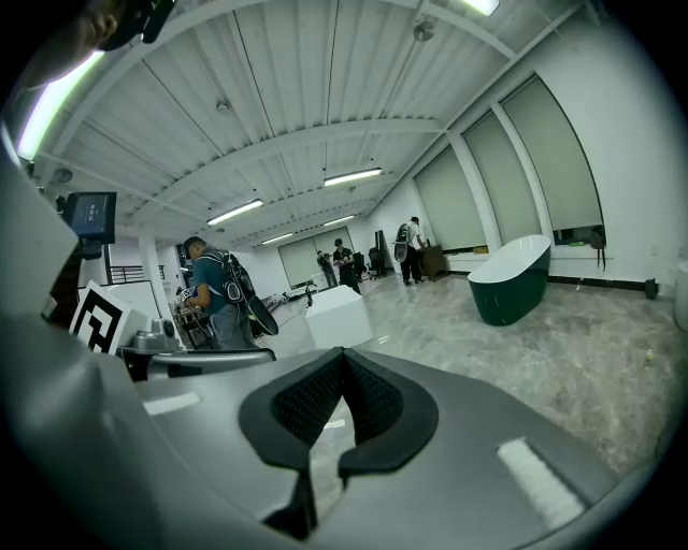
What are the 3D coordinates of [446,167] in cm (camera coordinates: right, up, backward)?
(206.2, 203.5, -268.6)

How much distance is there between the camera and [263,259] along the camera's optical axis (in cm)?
492.8

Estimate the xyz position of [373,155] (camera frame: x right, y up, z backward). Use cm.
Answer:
(58.1, 227.0, -289.9)

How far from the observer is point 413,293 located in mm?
3099

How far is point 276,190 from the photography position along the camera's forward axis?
307.1 centimetres

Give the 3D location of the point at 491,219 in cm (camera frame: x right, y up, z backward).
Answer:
(244.2, 79.4, -211.5)

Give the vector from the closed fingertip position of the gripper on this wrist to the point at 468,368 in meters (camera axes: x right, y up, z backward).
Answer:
(0.959, -0.733, -0.856)

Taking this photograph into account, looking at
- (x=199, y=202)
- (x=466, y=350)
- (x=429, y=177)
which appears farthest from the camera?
(x=429, y=177)

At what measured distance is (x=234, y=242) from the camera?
459.4 centimetres

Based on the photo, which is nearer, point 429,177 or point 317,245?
point 429,177

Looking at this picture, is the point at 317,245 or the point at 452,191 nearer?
the point at 452,191

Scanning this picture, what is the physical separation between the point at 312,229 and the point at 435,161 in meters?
3.814

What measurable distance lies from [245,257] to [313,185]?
329.1 centimetres

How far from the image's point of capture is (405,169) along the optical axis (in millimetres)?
3539

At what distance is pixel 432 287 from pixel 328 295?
82.19 inches

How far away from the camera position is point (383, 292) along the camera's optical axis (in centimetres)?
388.3

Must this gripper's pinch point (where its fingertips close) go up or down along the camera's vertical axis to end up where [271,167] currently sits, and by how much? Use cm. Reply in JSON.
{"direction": "up", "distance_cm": 170.3}

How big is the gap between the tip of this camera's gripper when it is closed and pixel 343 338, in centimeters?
198.5

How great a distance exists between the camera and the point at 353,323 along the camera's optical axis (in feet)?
6.337

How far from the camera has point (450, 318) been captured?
5.753 feet

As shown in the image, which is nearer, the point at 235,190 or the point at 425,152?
the point at 235,190

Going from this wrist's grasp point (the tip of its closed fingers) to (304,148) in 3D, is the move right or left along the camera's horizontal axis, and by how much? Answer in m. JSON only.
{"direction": "left", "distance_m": 0.612}

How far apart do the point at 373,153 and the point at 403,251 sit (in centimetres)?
219.7

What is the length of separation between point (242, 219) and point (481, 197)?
193.54 inches

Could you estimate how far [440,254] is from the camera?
341.8cm

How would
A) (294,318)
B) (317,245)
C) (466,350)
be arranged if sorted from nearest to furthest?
(466,350)
(294,318)
(317,245)

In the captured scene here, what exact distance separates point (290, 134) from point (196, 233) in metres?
3.412
